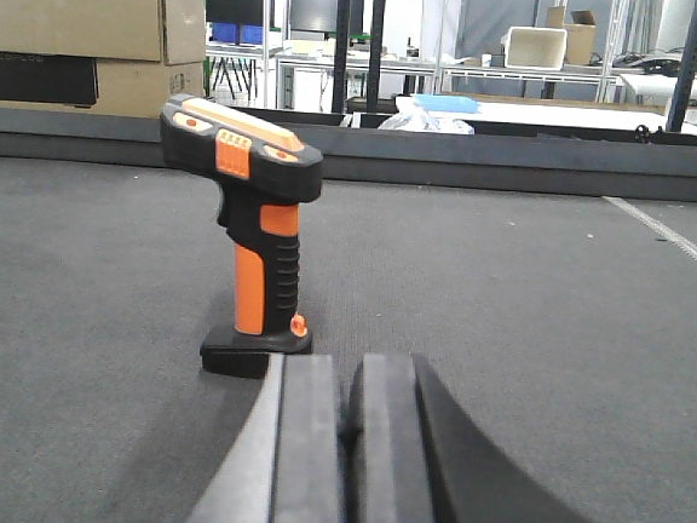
Prompt: What depth would a depth sensor at the camera report for the spot at x=323, y=465? Measure in m. Tell me briefly.
Response: Approximately 0.089 m.

Prompt: Is the separation between the spot at x=68, y=241 and the camera under 0.3 m? (Y/N)
Response: N

Prompt: Please determine whether the spot at x=208, y=173 is closer to the camera than the spot at x=470, y=165. (Y/N)
Response: Y

Prompt: For my depth test, please say which of the spot at x=289, y=303 and the spot at x=564, y=302 is the farther object. Answer in a sentence.
Response: The more distant is the spot at x=564, y=302.

Prompt: Find the depth of the spot at x=533, y=303. Measure in m. Answer in a sentence.
Response: The camera is 0.557 m from the spot at x=533, y=303.

